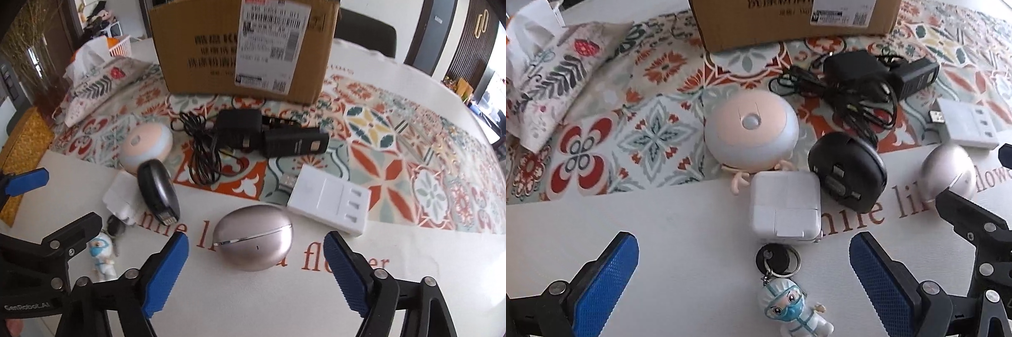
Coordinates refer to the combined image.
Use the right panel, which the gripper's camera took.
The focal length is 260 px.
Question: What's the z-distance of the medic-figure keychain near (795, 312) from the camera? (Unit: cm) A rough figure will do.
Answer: 13 centimetres

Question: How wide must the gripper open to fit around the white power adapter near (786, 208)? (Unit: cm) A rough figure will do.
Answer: 4 centimetres

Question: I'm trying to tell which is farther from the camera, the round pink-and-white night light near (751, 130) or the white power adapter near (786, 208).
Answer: the round pink-and-white night light

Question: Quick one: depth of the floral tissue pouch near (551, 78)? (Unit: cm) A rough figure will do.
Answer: 23 centimetres

